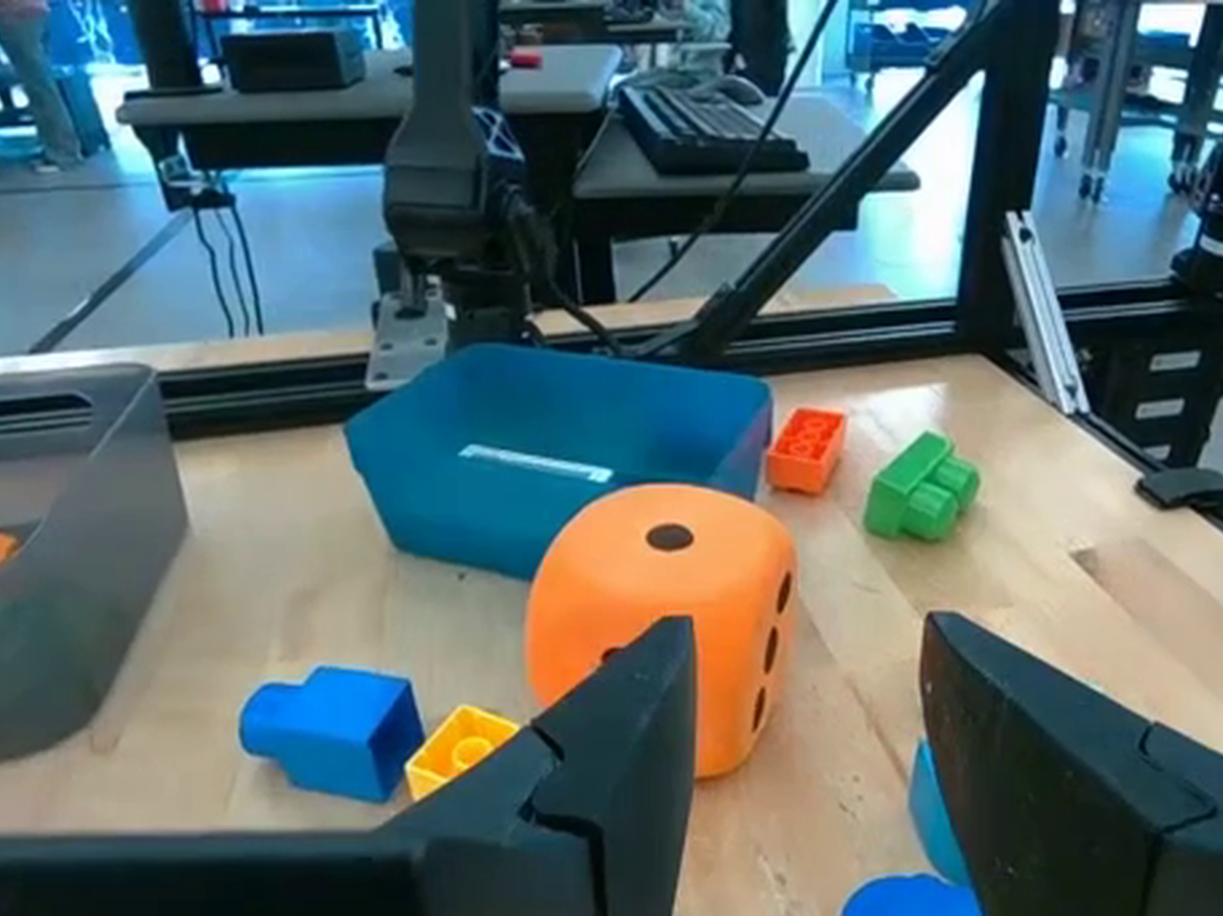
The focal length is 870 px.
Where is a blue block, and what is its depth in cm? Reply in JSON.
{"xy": [335, 724], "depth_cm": 29.4}
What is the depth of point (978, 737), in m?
0.086
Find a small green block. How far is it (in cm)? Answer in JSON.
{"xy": [924, 486], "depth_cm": 43.8}
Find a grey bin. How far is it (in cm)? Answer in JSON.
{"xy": [28, 456], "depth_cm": 44.2}
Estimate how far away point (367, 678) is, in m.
0.312
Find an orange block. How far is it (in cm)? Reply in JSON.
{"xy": [801, 464], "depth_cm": 47.7}
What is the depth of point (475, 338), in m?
0.575
